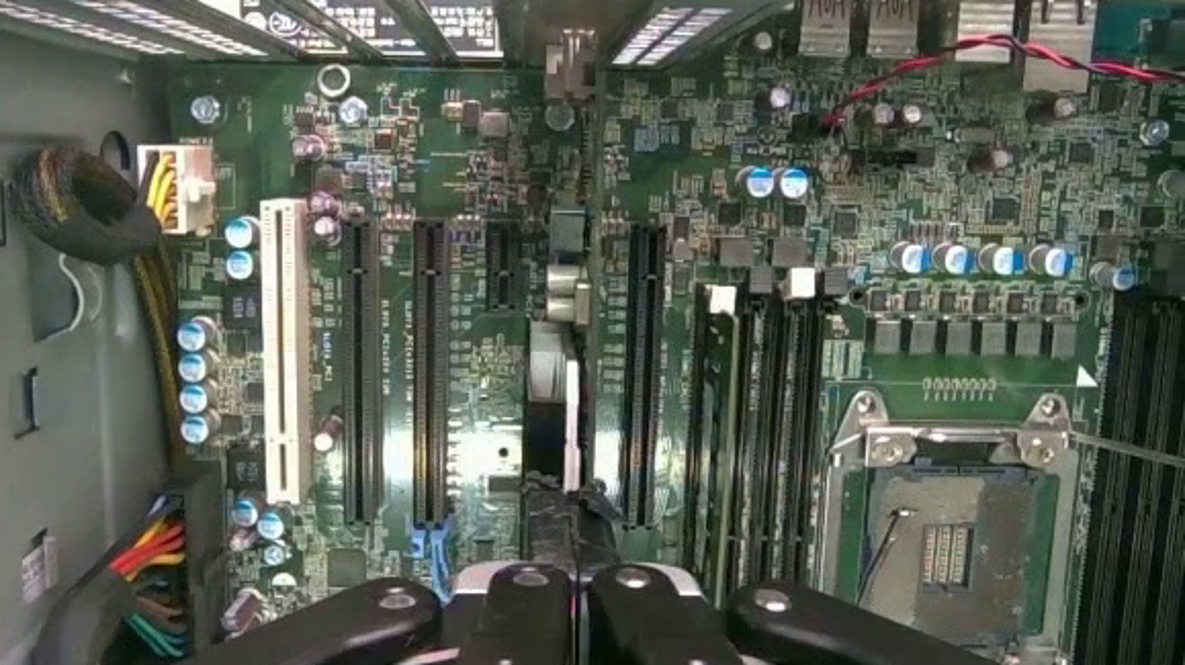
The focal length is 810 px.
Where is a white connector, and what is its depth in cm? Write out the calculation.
Pixel: (279, 357)
Edge pixels: (283, 199), (290, 501)
Span in the image = sqrt((290 - 283)^2 + (501 - 199)^2) = 302 px
Real span: about 8.5 cm
Depth = focal length * real span / span in the image = 810 * 8.5 / 302 = 22.8 cm
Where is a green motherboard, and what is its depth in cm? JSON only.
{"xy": [715, 172], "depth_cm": 22.9}
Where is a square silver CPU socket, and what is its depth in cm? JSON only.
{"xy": [950, 522], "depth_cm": 24.1}
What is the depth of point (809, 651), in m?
0.093
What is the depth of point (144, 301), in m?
0.224
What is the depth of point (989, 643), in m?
0.246
